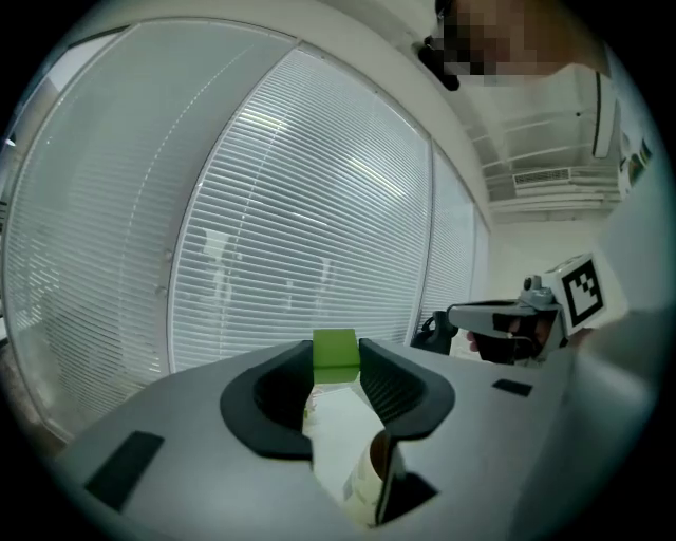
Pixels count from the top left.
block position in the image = [335, 355]
